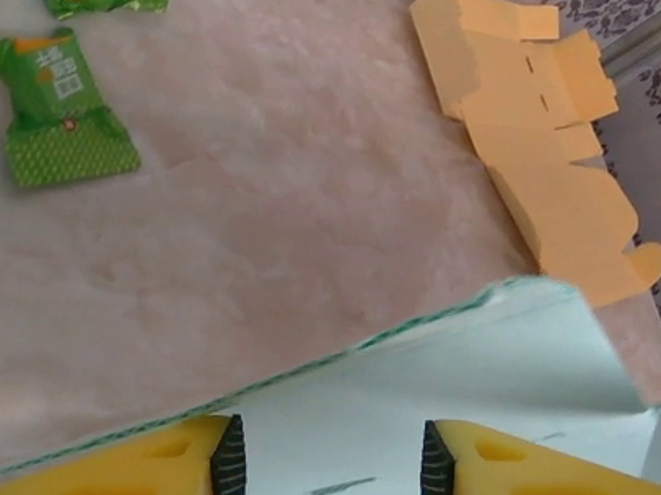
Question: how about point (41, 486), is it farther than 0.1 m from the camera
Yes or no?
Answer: No

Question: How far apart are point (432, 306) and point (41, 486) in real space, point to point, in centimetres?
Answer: Just about 37.7 cm.

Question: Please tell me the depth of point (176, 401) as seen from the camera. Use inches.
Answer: Its depth is about 12.0 in.

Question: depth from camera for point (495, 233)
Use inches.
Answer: Maybe 20.0 in.

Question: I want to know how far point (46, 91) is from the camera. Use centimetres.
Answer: Roughly 29.9 cm from the viewpoint.

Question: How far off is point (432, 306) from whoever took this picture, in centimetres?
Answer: Looks like 43.4 cm.

